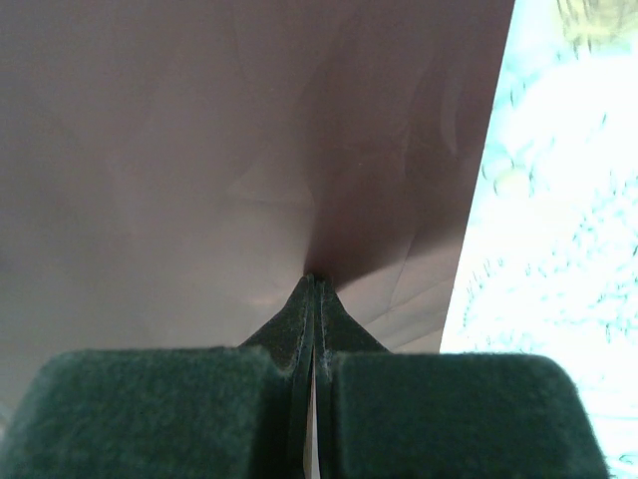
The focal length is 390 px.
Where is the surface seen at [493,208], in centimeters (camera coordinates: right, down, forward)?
(5.4, -0.9, 12.2)

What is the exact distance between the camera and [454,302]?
5.73 inches

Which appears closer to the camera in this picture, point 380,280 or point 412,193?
point 412,193

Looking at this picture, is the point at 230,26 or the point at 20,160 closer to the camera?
the point at 230,26

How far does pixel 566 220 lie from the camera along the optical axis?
121 mm

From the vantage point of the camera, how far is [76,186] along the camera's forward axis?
0.458ft

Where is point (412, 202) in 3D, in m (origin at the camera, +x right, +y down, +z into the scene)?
(0.029, -0.011, 0.125)

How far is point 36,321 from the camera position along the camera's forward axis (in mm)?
187

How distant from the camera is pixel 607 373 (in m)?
0.154

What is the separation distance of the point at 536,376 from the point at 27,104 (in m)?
0.155

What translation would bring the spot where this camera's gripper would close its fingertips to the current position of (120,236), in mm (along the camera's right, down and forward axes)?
(-76, -20, 1)

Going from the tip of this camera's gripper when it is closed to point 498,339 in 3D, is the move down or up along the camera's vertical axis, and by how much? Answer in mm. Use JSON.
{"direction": "down", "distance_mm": 21}

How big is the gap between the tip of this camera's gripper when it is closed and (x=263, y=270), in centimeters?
2.1

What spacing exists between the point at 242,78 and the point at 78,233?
0.308 feet

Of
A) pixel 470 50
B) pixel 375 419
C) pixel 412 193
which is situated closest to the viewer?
pixel 375 419

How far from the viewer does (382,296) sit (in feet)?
0.488

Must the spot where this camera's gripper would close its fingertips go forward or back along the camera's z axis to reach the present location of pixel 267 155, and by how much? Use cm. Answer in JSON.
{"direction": "back", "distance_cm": 2.6}

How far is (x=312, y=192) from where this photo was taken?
12.8 centimetres

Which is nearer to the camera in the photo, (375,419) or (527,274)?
(375,419)

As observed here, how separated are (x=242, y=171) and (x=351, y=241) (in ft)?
0.144

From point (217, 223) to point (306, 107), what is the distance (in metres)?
0.054

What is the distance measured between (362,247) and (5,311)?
175mm

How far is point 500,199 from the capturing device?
0.394 feet

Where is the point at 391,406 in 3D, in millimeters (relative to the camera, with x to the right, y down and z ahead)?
(6, 14, 31)

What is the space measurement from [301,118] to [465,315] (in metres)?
0.094

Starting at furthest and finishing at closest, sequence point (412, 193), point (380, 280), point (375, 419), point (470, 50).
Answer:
1. point (380, 280)
2. point (412, 193)
3. point (470, 50)
4. point (375, 419)

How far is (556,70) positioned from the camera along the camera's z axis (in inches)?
3.88
